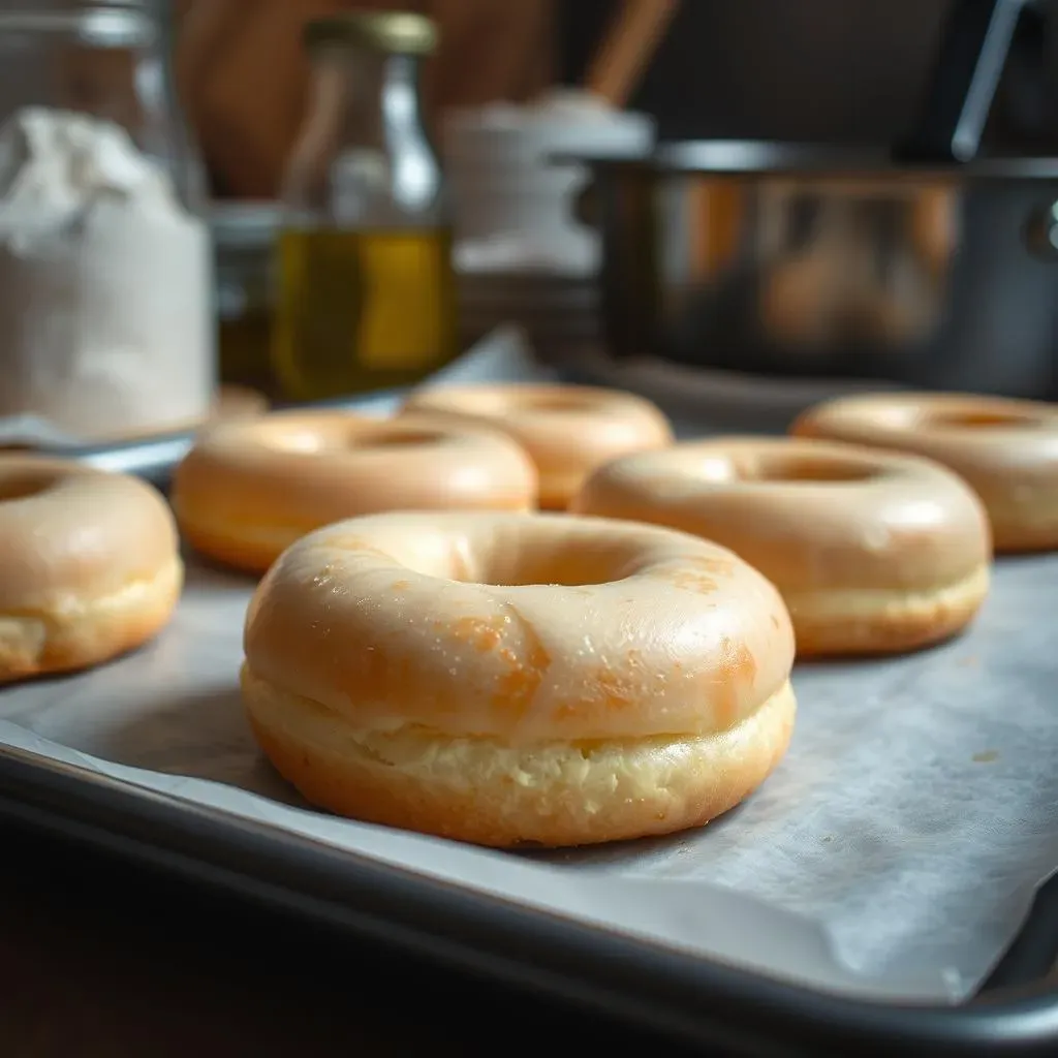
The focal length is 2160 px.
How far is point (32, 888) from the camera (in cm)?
41.3
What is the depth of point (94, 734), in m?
0.473
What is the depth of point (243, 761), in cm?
46.2
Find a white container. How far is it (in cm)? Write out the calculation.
Pixel: (526, 165)
Edges: (452, 194), (649, 117)
Apparent span = sqrt((649 - 452)^2 + (194 - 117)^2) = 212 px
Physical span ≈ 8.1 cm
Depth = focal length * physical span / apparent span = 2160 * 8.1 / 212 = 82.5 cm
